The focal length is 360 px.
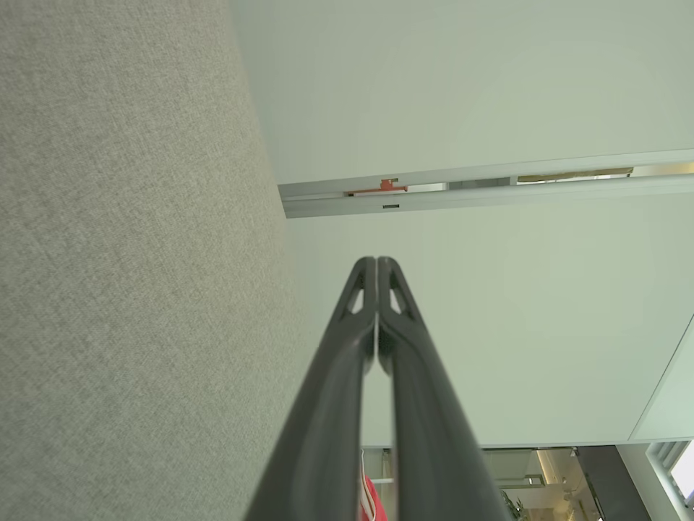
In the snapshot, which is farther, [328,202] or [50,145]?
[328,202]

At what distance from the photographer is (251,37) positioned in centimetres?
60.7

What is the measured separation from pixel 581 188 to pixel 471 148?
0.25m

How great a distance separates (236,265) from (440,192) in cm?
53.8

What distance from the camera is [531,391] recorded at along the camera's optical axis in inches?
40.76

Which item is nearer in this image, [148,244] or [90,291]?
[90,291]

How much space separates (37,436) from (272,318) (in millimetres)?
227

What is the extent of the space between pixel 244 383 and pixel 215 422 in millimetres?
45

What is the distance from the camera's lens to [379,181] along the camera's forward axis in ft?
2.40

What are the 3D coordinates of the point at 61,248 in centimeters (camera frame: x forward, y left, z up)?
(15.4, 12.3, 0.5)

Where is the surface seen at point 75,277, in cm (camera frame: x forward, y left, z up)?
(16.0, 12.0, -0.7)

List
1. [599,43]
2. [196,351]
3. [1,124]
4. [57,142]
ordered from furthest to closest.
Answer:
[599,43]
[196,351]
[57,142]
[1,124]

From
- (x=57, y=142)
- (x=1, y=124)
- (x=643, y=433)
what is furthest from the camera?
(x=643, y=433)

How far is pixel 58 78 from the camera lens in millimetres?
154

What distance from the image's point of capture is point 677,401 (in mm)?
987

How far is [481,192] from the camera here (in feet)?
2.34

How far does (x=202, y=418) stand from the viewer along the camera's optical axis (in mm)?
243

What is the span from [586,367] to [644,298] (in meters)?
0.26

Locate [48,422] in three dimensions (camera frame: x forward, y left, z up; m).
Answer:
(0.148, 0.122, -0.067)

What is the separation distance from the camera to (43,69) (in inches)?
5.79

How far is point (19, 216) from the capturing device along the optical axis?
13.8 centimetres

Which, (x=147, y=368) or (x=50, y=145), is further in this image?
(x=147, y=368)
